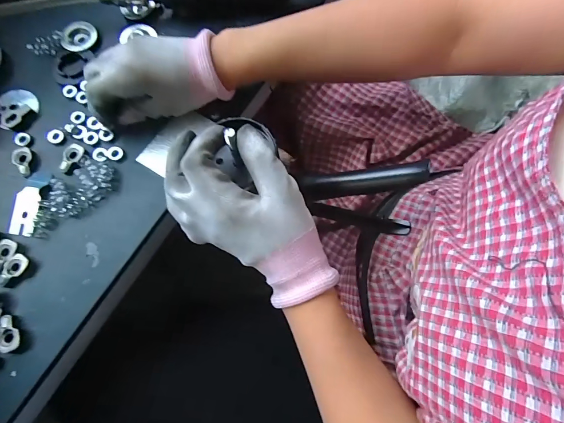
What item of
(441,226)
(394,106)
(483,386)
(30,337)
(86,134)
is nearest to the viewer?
(483,386)

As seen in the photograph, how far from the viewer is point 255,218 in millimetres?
224

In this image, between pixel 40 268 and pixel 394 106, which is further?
pixel 394 106

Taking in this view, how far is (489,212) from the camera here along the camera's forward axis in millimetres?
207

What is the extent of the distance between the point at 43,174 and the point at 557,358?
0.398 meters

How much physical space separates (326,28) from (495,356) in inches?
10.82

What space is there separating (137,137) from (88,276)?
0.138m

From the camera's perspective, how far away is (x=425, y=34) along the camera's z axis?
0.282 metres

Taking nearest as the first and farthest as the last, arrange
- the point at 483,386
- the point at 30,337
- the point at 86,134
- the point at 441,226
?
the point at 483,386
the point at 441,226
the point at 30,337
the point at 86,134

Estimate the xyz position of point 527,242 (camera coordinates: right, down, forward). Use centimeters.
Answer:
(13.3, 1.7, 17.7)

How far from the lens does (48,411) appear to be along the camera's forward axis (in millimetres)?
305

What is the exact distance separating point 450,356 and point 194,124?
284 mm

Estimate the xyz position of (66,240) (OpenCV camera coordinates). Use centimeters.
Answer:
(-19.6, 2.6, 29.5)

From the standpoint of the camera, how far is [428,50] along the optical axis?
292 millimetres

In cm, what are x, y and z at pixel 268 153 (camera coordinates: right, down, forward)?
(-0.9, -4.0, 22.6)

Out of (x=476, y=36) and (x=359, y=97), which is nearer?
(x=476, y=36)

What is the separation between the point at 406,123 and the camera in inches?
15.53

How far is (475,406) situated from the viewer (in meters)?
0.165

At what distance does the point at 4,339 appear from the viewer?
260 mm

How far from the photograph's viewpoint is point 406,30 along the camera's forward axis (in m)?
0.283

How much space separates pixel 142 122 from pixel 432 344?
31.1 cm

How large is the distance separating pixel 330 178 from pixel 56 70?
0.312m

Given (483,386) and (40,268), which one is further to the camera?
(40,268)
